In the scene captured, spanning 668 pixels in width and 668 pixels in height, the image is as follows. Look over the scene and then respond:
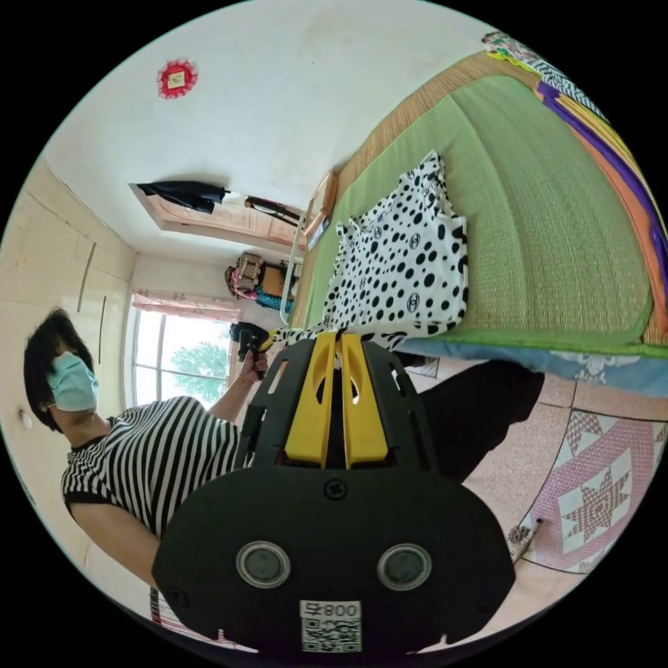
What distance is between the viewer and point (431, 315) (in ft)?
1.091

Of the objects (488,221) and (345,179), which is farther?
(345,179)

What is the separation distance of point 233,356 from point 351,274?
3229 mm

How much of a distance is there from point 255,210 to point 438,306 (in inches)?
80.81

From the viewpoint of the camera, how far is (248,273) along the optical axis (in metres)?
2.510

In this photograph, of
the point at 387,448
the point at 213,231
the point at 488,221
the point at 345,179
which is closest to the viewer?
the point at 387,448

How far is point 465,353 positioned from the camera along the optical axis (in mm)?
281

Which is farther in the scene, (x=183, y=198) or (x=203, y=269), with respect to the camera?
(x=203, y=269)

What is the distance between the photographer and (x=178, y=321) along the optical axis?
112.54 inches

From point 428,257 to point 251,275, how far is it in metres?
2.691

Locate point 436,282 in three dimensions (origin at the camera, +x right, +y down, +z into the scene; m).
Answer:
(0.190, -0.107, 0.328)

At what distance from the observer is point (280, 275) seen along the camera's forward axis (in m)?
2.819

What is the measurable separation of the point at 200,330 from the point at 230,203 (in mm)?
2395

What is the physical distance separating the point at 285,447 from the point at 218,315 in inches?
140.21

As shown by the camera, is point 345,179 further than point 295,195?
No

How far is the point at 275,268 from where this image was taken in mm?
2838

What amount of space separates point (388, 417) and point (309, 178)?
158.1cm

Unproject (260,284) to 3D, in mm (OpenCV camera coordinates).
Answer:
(-1100, -824, 2693)

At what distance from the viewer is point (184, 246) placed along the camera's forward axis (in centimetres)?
226.9

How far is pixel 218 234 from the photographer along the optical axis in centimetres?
205.9

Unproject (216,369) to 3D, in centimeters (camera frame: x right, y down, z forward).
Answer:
(-220.9, 54.0, 323.4)

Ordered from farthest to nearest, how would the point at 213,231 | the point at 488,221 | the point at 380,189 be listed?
the point at 213,231, the point at 380,189, the point at 488,221

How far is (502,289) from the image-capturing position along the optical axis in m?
0.215
